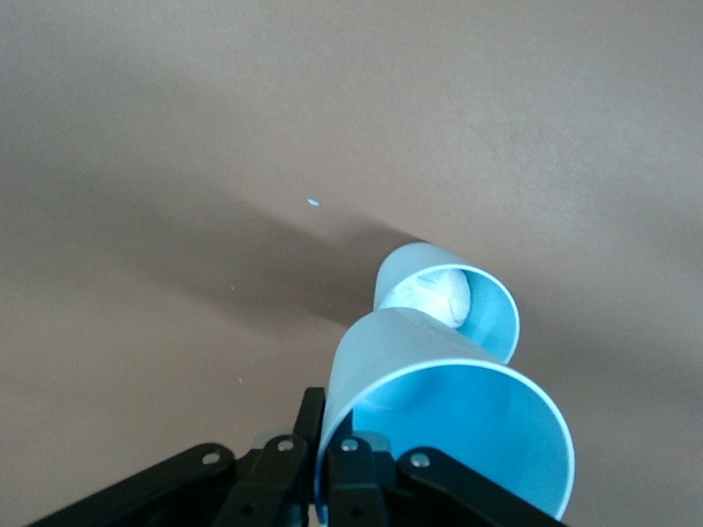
How far into the scene is the spot at 51,443, counting from the camera?
(A) 0.221 m
(B) 0.326 m
(C) 0.150 m
(D) 0.480 m
B

How far into the scene is the spot at 529,157, counting from the camera?
(A) 1.202 m
(B) 2.541 m
(C) 0.569 m
(D) 0.269 m
D

How far into the scene is the spot at 473,194, counting from the camera?
(A) 0.572 m
(B) 0.276 m
B

How far into the scene is the spot at 43,99, counting from the camera?
(A) 0.250 m
(B) 0.172 m
A

How far into the scene is the spot at 53,201, counting from the camera?
(A) 0.269 m
(B) 0.154 m
A

How far into the scene is the spot at 664,460, counting from the camera?
(A) 0.347 m
(B) 0.171 m
(C) 0.705 m
(D) 0.084 m
A

What's the range from the camera to the spot at 533,74?
(A) 0.401 m
(B) 0.254 m
B

dist the spot at 473,194 to the spot at 43,99?
(A) 0.057 m
(B) 0.124 m
(C) 0.268 m
C

